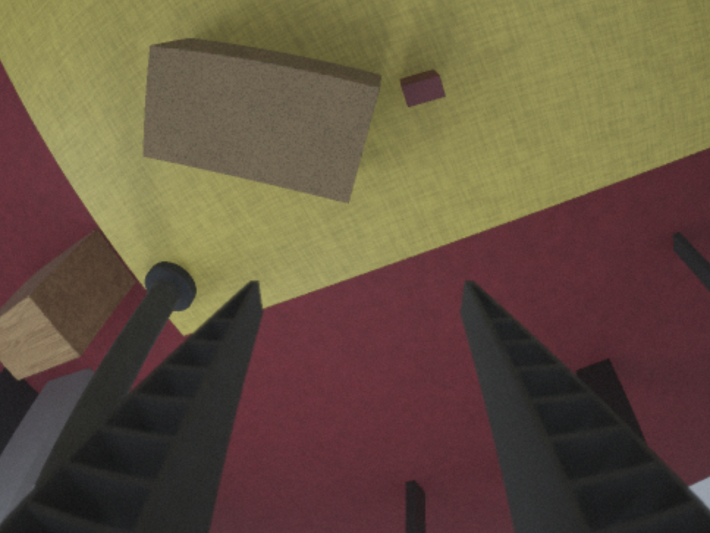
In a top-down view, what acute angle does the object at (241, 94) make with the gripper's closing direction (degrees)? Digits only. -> 14
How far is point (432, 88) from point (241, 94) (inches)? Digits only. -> 8
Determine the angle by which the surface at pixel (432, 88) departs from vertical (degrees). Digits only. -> 90
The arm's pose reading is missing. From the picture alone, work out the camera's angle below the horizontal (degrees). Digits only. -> 56
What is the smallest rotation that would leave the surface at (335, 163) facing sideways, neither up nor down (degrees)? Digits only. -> 90
